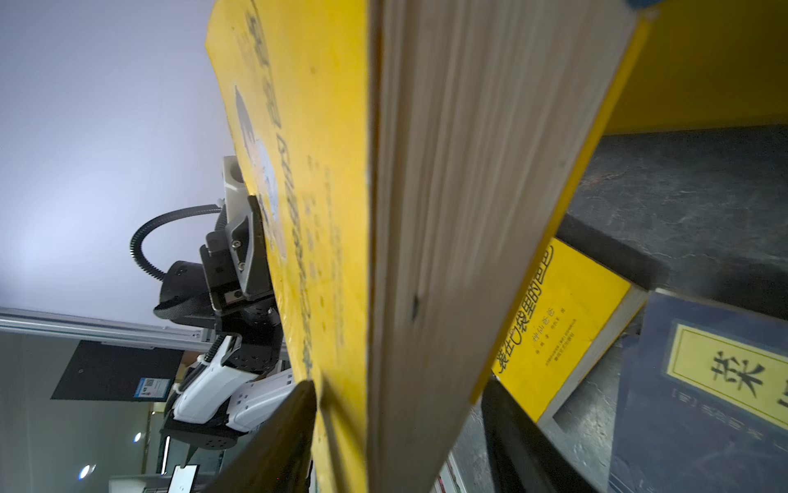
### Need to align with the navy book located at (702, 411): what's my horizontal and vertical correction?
right 166 mm / down 59 mm

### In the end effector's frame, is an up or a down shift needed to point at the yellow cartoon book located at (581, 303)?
down

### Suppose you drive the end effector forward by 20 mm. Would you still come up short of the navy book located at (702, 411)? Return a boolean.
true

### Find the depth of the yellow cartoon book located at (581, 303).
224 mm

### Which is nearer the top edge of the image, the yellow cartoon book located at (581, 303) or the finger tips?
the yellow cartoon book located at (581, 303)

